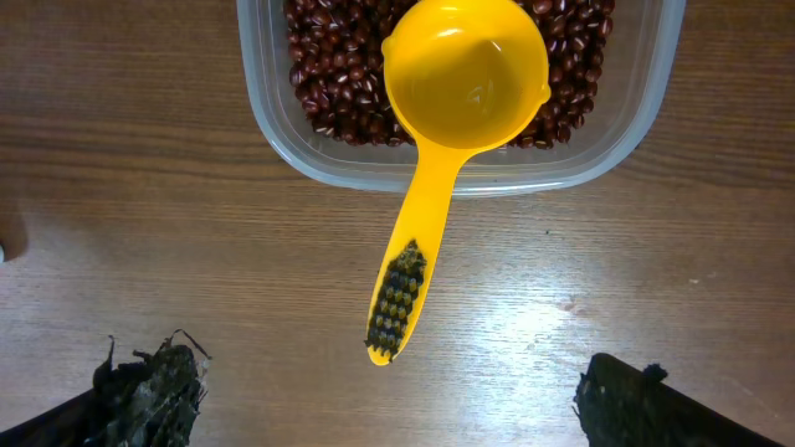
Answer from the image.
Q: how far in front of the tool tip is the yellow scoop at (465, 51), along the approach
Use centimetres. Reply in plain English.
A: Along the tool axis, the yellow scoop at (465, 51) sits beyond the tool tip by 10.2 centimetres.
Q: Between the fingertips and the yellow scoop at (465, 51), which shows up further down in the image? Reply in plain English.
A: In the image, the fingertips appear further down.
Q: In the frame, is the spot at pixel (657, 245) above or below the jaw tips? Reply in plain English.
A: The spot at pixel (657, 245) appears above the jaw tips in the frame.
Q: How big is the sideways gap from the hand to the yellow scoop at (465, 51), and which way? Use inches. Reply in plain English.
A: Taken left-right from the claw, the yellow scoop at (465, 51) is located 1.1 inches right.
